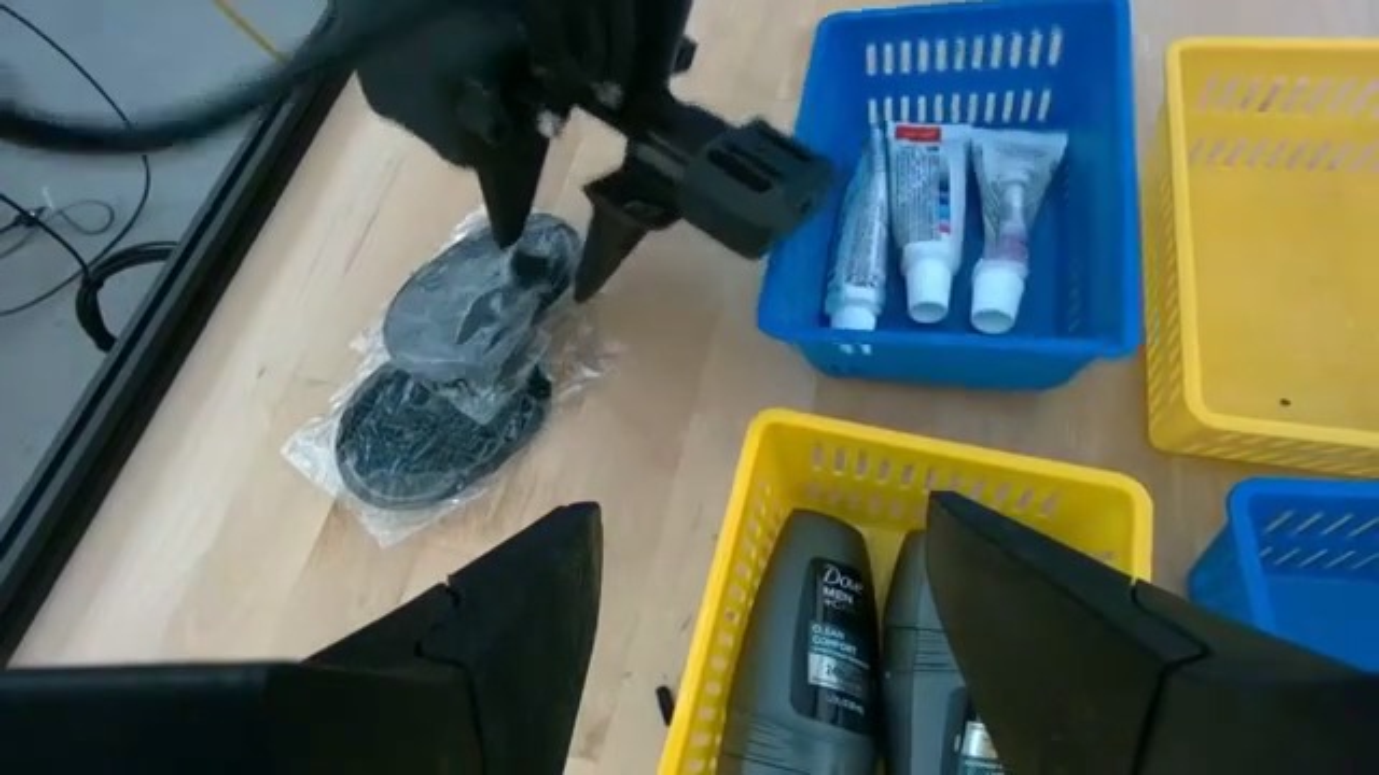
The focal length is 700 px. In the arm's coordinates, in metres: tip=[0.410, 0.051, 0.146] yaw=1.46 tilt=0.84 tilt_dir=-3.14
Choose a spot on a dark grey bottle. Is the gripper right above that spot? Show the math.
Dark grey bottle: pixel (802, 724)
Spot straight below the gripper: (779, 630)
Error right in the picture: about 0.006 m
Error up in the picture: about -0.026 m
Picture right, in the arm's axes = (cos(yaw), sin(yaw)) = (cos(1.46), sin(1.46)) = (0.111, 0.994)
Picture up, in the arm's axes = (-sin(yaw), cos(yaw)) = (-0.994, 0.111)
Move = error right * picture right + error up * picture up = 0.006 * (0.111, 0.994) + (-0.026) * (-0.994, 0.111) = (0.027, 0.003) m
Goal = tip + move = (0.410, 0.051) + (0.027, 0.003) = (0.437, 0.054) m
Length of the move = sqrt(0.027^2 + 0.003^2) = 0.027 m
Lined up (within 0.02 m)? 0.027 >= 0.02, so no
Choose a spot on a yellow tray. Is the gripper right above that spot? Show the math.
Yellow tray: pixel (854, 472)
Spot straight below the gripper: (779, 630)
Error right in the picture: about 0.027 m
Error up in the picture: about 0.048 m
Picture right, in the arm's axes = (cos(yaw), sin(yaw)) = (cos(1.46), sin(1.46)) = (0.111, 0.994)
Picture up, in the arm's axes = (-sin(yaw), cos(yaw)) = (-0.994, 0.111)
Move = error right * picture right + error up * picture up = 0.027 * (0.111, 0.994) + 0.048 * (-0.994, 0.111) = (-0.045, 0.032) m
Goal = tip + move = (0.410, 0.051) + (-0.045, 0.032) = (0.365, 0.083) m
Length of the move = sqrt((-0.045)^2 + 0.032^2) = 0.055 m
Lined up (within 0.02 m)? 0.055 >= 0.02, so no
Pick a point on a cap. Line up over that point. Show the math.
Cap: pixel (998, 280)
Spot straight below the gripper: (779, 630)
Error right in the picture: about 0.090 m
Error up in the picture: about 0.126 m
Picture right, in the arm's axes = (cos(yaw), sin(yaw)) = (cos(1.46), sin(1.46)) = (0.111, 0.994)
Picture up, in the arm's axes = (-sin(yaw), cos(yaw)) = (-0.994, 0.111)
Move = error right * picture right + error up * picture up = 0.090 * (0.111, 0.994) + 0.126 * (-0.994, 0.111) = (-0.115, 0.103) m
Goal = tip + move = (0.410, 0.051) + (-0.115, 0.103) = (0.295, 0.154) m
Length of the move = sqrt((-0.115)^2 + 0.103^2) = 0.154 m
Lined up already (within 0.02 m)? 0.154 >= 0.02, so no
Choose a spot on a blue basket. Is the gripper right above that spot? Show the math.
Blue basket: pixel (1018, 63)
Spot straight below the gripper: (779, 630)
Error right in the picture: about 0.111 m
Error up in the picture: about 0.218 m
Picture right, in the arm's axes = (cos(yaw), sin(yaw)) = (cos(1.46), sin(1.46)) = (0.111, 0.994)
Picture up, in the arm's axes = (-sin(yaw), cos(yaw)) = (-0.994, 0.111)
Move = error right * picture right + error up * picture up = 0.111 * (0.111, 0.994) + 0.218 * (-0.994, 0.111) = (-0.204, 0.135) m
Goal = tip + move = (0.410, 0.051) + (-0.204, 0.135) = (0.206, 0.186) m
Length of the move = sqrt((-0.204)^2 + 0.135^2) = 0.245 m
Lined up (within 0.02 m)? 0.245 >= 0.02, so no
